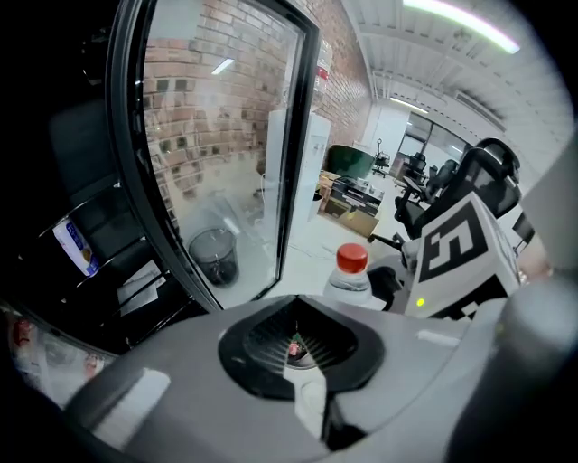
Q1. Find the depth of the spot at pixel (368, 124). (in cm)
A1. 329.9 centimetres.

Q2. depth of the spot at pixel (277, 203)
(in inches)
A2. 17.1 inches.

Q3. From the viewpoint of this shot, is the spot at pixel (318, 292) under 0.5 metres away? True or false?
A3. False.

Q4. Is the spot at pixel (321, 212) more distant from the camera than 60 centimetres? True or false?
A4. True.

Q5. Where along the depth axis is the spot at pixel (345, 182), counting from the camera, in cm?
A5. 118.6 centimetres.

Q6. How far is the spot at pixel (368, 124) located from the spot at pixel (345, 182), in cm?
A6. 402.2 centimetres.

